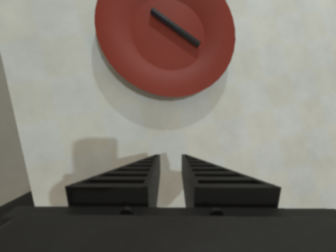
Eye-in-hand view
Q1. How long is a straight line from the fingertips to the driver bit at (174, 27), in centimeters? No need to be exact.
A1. 16 centimeters

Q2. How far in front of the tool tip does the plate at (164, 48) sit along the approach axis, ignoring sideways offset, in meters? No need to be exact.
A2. 0.06 meters

